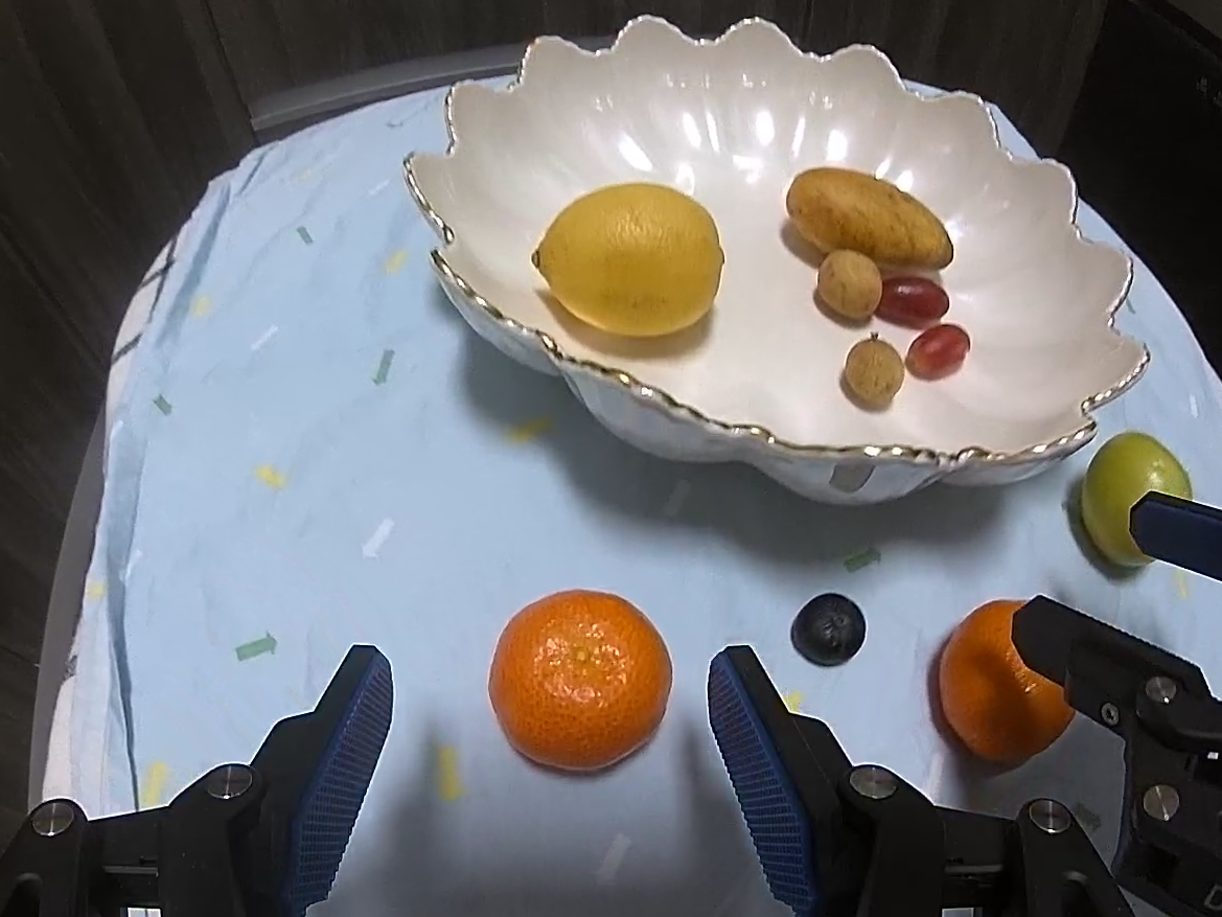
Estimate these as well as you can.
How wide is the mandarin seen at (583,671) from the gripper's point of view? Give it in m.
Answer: 0.043 m
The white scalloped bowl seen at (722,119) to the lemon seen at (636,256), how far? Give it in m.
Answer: 0.158 m
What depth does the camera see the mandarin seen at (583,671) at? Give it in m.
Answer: 0.144 m
